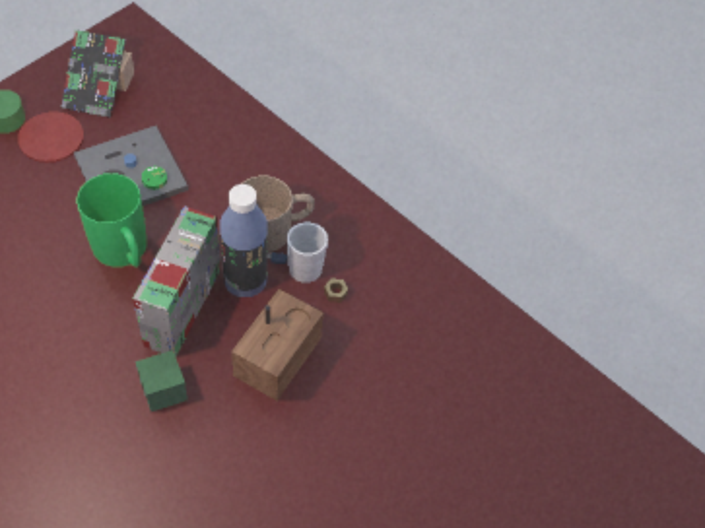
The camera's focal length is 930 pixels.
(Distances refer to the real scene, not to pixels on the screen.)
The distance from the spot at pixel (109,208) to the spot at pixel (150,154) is 12 cm.
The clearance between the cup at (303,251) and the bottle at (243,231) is 3 cm.
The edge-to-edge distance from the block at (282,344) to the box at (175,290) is 7 cm.
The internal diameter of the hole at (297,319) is 3 cm.
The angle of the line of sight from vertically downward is 35 deg.
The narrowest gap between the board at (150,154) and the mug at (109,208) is 1 cm.
